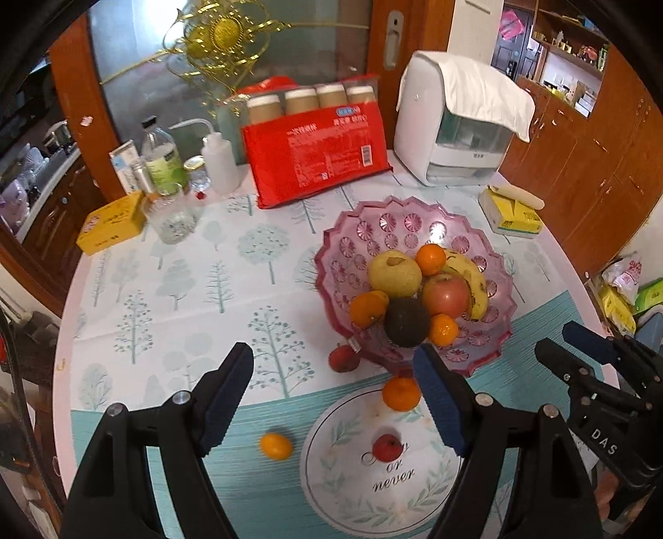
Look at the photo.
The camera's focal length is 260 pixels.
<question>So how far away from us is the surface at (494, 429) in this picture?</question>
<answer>~2 inches</answer>
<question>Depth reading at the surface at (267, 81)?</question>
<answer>~13 inches</answer>
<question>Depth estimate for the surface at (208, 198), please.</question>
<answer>~19 inches</answer>
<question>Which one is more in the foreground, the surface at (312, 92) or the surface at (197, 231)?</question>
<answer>the surface at (312, 92)</answer>
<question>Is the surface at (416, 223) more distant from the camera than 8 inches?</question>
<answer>yes</answer>
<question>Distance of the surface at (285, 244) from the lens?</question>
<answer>~16 inches</answer>
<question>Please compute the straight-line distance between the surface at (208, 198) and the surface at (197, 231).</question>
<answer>~4 inches</answer>
